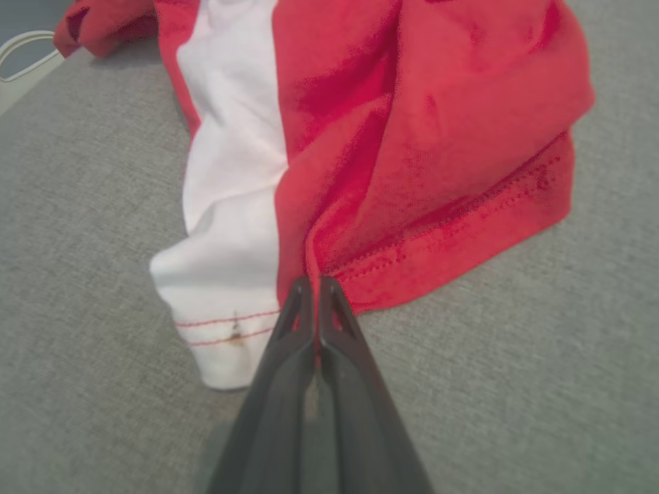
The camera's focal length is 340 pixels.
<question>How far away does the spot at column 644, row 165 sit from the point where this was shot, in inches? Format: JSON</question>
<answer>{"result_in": 4.8}</answer>
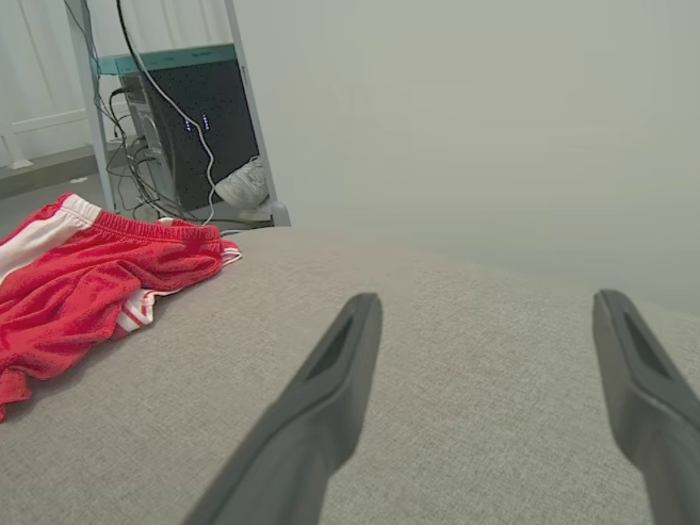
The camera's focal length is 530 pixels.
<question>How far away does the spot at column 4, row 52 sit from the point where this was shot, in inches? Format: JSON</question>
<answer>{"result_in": 98.2}</answer>
